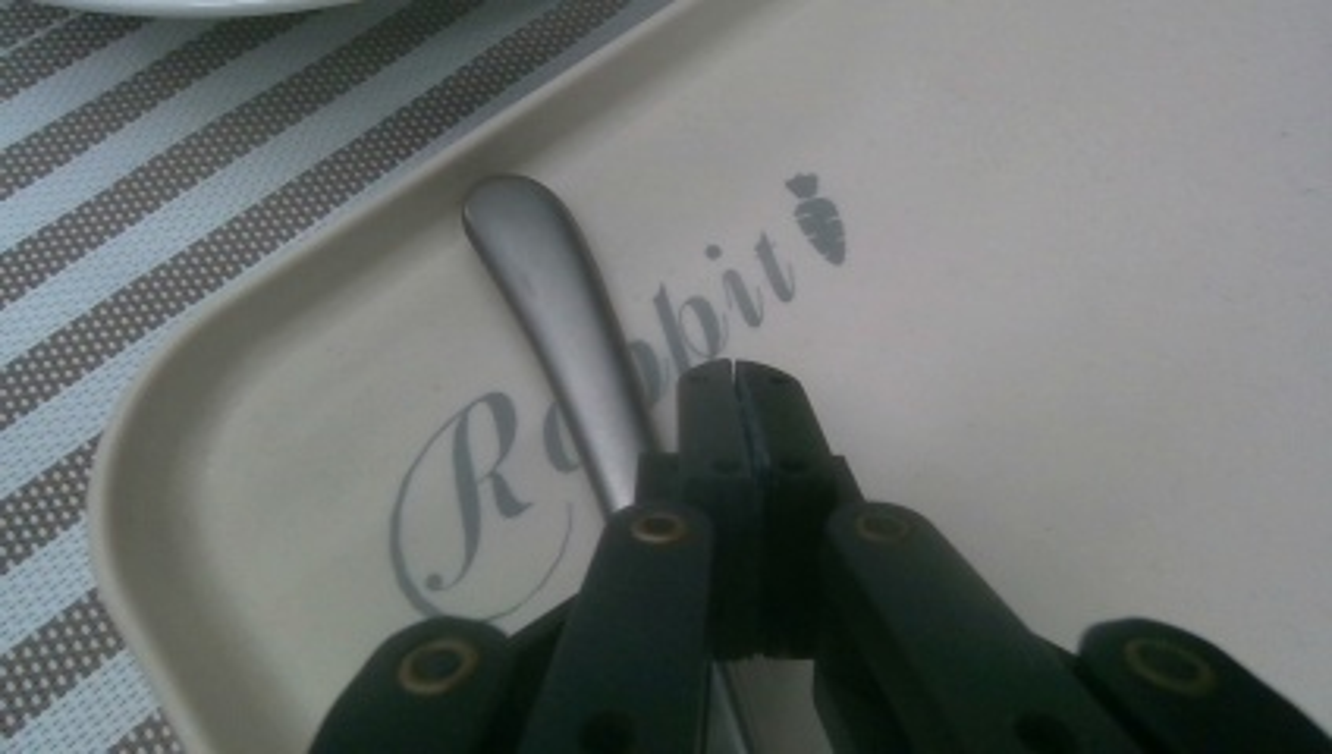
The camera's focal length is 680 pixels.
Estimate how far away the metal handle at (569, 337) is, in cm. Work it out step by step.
Actual size ~ 1.4 cm
Edges: (539, 353), (615, 315)
Apparent size = sqrt((615 - 539)**2 + (353 - 315)**2) = 85 px
Depth = focal length * actual size / apparent size = 680 * 1.4 / 85 = 11.2 cm
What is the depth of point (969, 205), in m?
0.129
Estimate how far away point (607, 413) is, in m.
0.106
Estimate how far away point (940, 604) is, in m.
0.057
